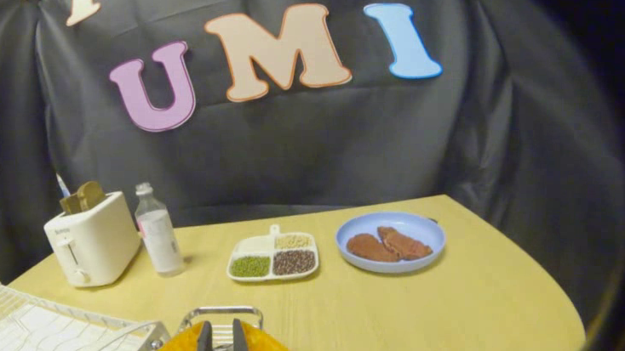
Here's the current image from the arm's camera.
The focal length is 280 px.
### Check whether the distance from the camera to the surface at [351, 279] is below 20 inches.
yes

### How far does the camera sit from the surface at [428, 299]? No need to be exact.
Its depth is about 34 centimetres.

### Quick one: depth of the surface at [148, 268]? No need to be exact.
I'd say 48 centimetres.

